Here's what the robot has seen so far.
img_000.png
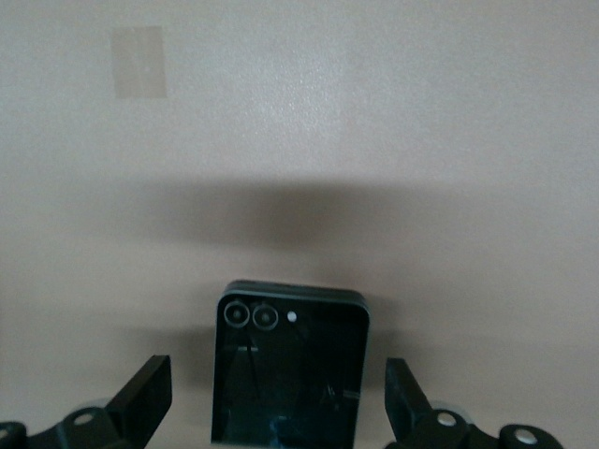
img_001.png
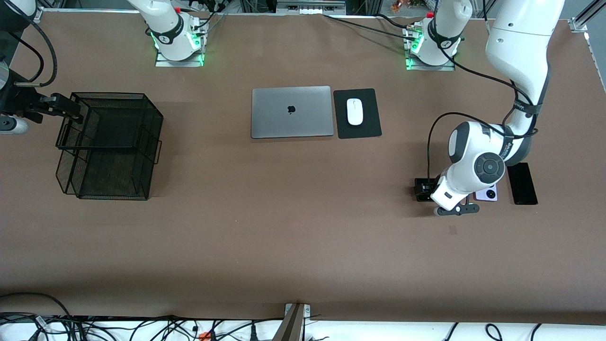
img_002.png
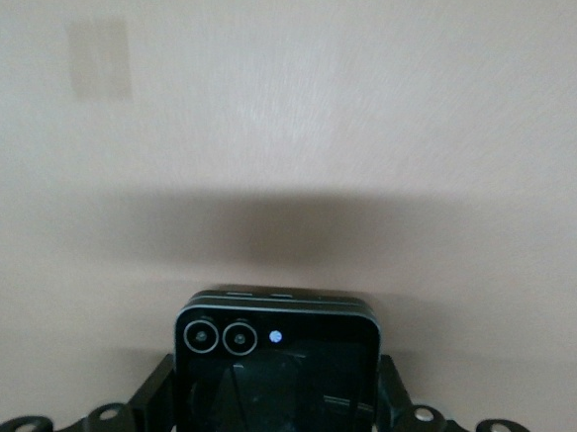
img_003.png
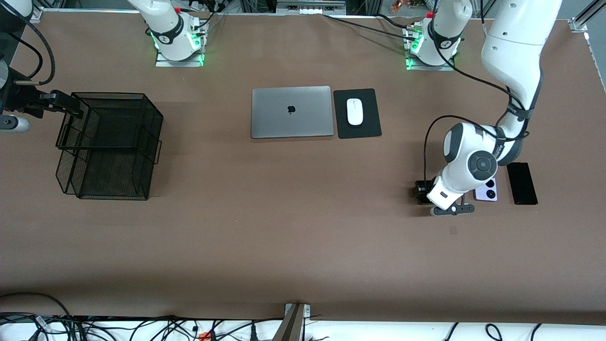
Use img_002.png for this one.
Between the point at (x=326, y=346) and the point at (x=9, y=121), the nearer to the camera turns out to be the point at (x=326, y=346).
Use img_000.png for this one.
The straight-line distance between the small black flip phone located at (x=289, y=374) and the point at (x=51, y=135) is 15.5 cm.
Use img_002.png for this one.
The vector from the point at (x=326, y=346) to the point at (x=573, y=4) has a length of 15.7 cm.
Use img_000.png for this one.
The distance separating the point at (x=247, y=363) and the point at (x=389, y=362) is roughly 6.4 cm.
